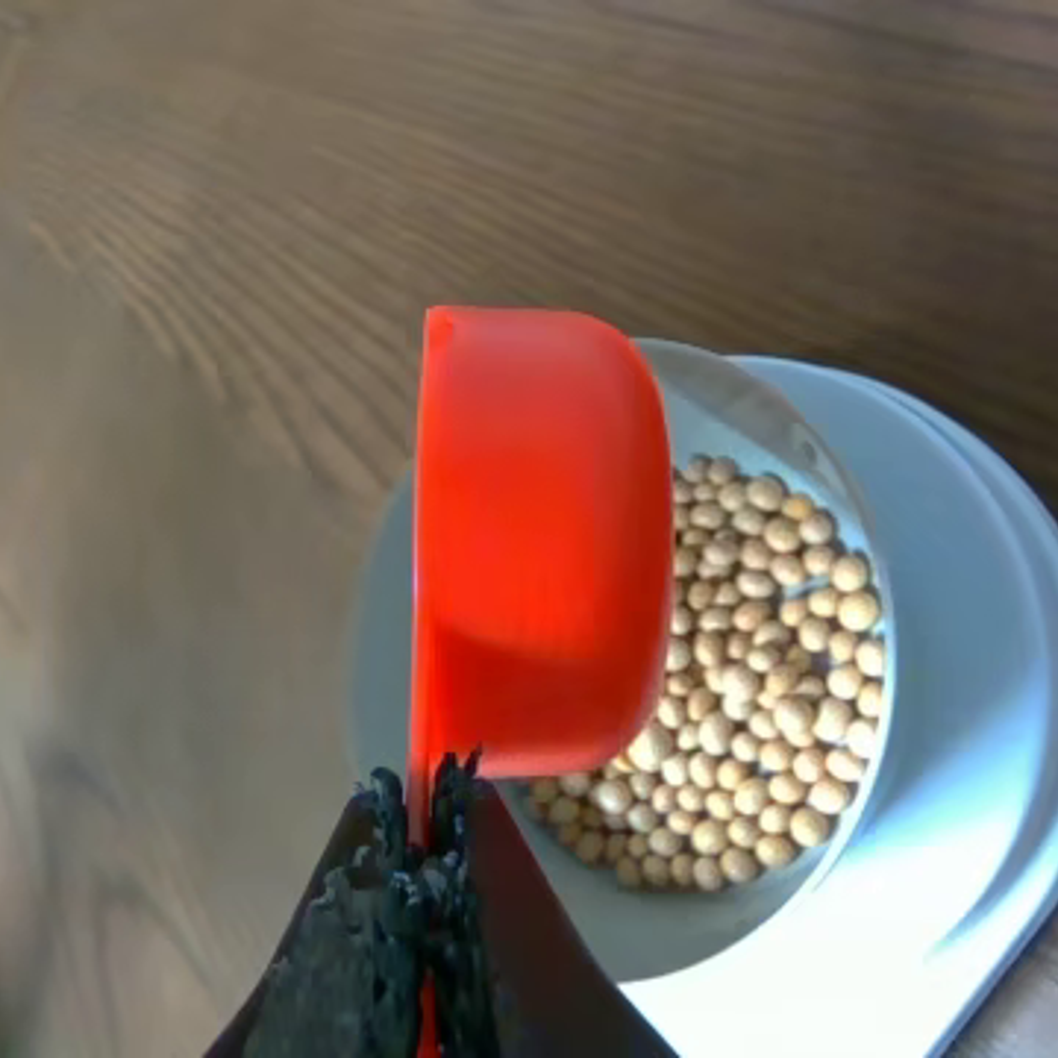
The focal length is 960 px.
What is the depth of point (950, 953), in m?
0.18
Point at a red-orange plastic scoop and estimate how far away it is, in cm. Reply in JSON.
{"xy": [545, 489], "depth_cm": 10.6}
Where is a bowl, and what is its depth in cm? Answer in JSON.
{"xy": [656, 936], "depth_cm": 17.5}
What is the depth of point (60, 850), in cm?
46.0
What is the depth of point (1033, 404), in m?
0.21
